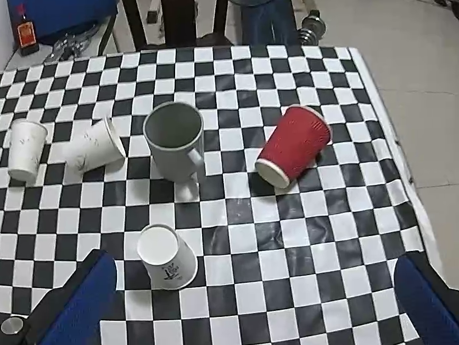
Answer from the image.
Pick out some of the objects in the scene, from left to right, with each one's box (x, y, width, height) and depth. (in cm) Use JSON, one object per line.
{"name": "white paper cup", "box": [8, 119, 40, 64], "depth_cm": 48.1}
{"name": "red labeled bottle", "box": [16, 4, 23, 52], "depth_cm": 105.4}
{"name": "white paper cup", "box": [65, 118, 60, 56], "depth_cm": 48.7}
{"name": "white paper cup", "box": [137, 224, 61, 66], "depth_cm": 38.0}
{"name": "gray mug", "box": [143, 101, 61, 81], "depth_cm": 50.9}
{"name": "red paper cup", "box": [255, 106, 76, 83], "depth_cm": 50.8}

